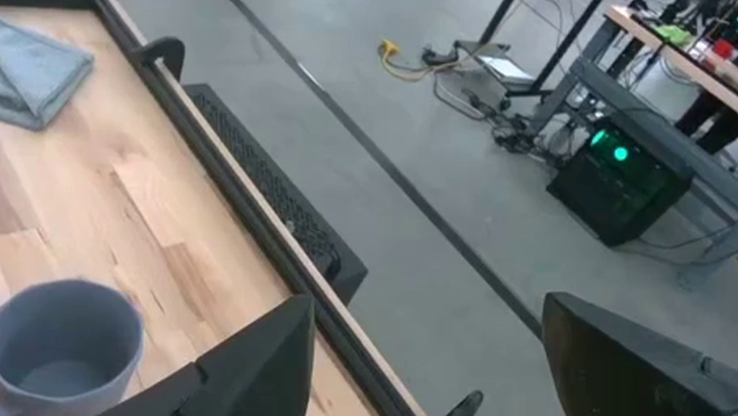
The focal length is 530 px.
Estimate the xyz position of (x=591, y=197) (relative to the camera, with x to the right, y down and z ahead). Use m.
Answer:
(1.095, -0.052, 2.587)

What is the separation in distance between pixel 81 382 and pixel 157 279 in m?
0.125

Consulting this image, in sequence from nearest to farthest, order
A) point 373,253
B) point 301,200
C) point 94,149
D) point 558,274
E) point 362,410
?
point 362,410 < point 94,149 < point 301,200 < point 373,253 < point 558,274

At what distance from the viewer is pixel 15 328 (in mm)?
342

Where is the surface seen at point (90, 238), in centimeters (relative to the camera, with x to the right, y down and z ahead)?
(-26.1, 2.9, 50.0)

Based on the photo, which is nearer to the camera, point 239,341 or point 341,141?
point 239,341

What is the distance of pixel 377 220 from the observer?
6.635 ft

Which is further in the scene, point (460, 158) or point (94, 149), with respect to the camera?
point (460, 158)

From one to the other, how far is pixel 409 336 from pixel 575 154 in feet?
4.760

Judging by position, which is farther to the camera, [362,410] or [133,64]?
[133,64]

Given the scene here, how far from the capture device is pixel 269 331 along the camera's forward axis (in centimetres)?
8.6

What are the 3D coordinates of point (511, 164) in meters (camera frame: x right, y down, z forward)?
(0.742, -0.225, 2.758)

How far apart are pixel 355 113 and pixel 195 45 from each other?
2.534 feet

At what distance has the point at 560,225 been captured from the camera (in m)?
2.533

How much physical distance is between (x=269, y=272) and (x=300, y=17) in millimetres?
2671

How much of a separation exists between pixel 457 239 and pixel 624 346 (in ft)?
6.830

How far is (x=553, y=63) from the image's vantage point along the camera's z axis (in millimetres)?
3201

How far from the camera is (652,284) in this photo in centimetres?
249.9

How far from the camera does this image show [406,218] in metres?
2.104

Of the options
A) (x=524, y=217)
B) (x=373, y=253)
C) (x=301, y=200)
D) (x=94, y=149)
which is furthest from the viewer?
(x=524, y=217)

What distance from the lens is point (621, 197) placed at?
2.502m

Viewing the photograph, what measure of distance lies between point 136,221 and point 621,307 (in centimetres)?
222.3

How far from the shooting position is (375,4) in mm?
3541
